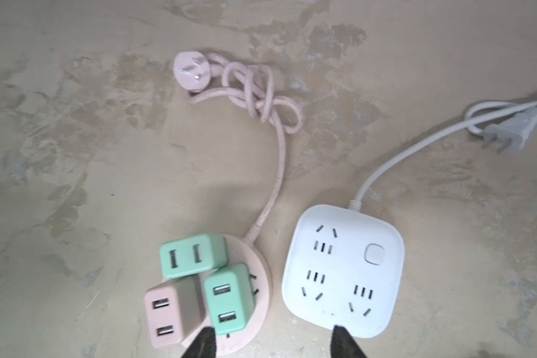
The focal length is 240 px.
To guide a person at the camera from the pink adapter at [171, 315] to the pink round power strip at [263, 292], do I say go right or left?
right
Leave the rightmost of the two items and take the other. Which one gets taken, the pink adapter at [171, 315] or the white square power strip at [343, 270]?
the pink adapter
